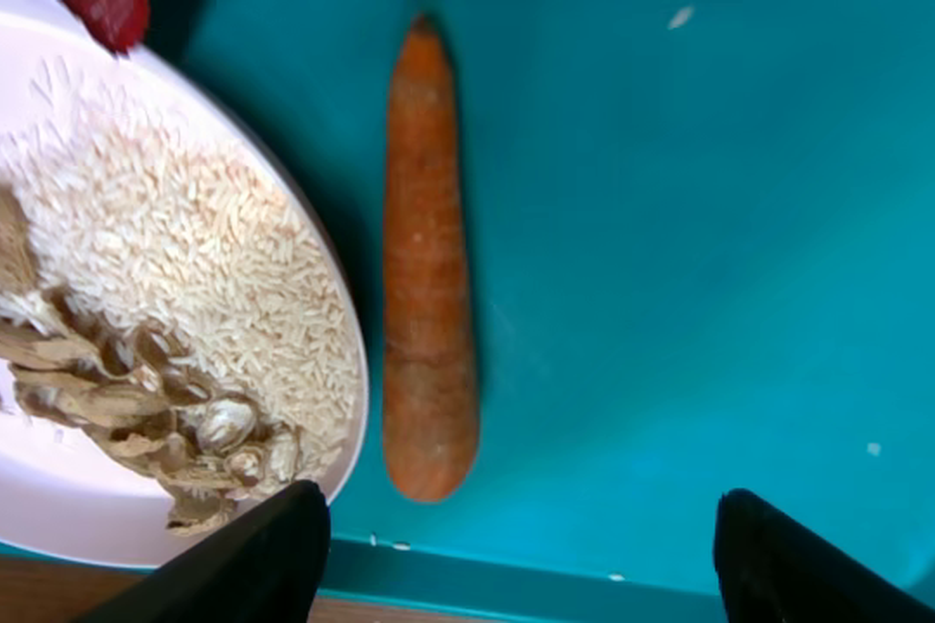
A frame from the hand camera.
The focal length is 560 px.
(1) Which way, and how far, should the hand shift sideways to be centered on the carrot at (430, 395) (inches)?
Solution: Left 1.0 inches.
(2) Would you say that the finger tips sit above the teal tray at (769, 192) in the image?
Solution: No.
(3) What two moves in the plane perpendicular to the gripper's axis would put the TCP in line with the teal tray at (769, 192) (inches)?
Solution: Right 2.5 inches, then up 1.4 inches.
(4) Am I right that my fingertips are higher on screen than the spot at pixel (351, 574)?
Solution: Yes.
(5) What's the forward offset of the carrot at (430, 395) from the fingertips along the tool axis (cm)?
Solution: About 5.6 centimetres.
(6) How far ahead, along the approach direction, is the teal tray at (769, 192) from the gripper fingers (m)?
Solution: About 0.073 metres.
